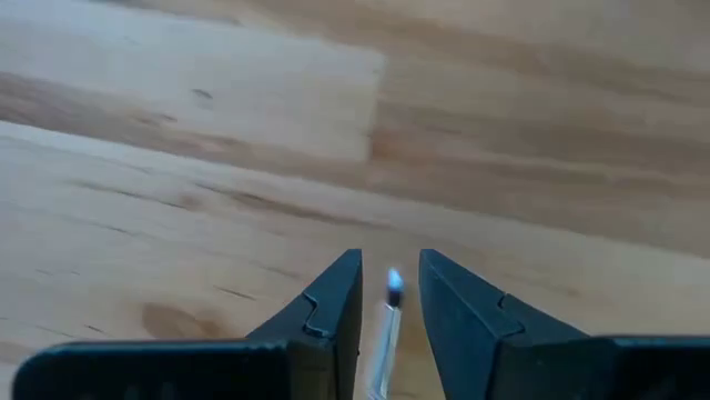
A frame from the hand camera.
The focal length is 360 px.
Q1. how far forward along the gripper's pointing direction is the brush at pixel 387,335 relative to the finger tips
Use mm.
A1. 7mm

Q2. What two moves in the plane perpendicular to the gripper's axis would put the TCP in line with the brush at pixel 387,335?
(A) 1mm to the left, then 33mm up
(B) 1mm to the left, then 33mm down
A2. B

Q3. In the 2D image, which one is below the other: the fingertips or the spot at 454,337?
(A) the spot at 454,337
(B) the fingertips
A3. A

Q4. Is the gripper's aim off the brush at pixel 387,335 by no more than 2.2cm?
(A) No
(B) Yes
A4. A

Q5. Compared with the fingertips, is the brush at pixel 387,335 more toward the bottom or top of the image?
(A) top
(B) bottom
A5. B

